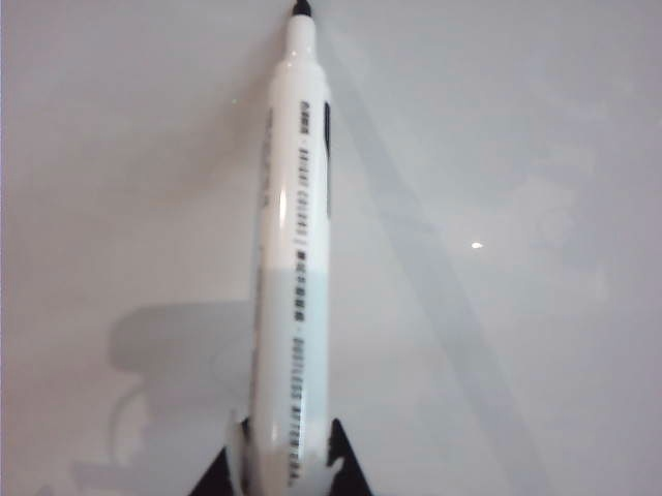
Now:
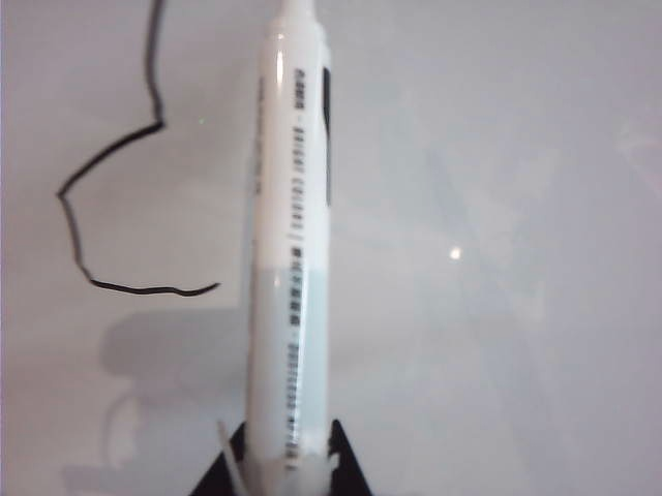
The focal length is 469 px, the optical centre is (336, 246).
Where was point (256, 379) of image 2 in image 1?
moved
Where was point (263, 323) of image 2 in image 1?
moved
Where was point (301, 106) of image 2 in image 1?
moved
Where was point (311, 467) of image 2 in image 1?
moved
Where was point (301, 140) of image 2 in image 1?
moved
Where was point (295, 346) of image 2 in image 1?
moved
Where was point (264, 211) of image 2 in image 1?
moved
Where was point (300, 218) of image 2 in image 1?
moved
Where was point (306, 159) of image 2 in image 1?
moved
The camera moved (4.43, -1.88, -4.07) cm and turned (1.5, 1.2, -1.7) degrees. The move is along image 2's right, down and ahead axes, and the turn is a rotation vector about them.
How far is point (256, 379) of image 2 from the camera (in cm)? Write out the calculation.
In image 1: it moved, so can't triangulate
Depth by eye ≈ 8.4 cm
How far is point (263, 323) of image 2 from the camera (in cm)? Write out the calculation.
In image 1: it moved, so can't triangulate
Depth by eye ≈ 8.4 cm
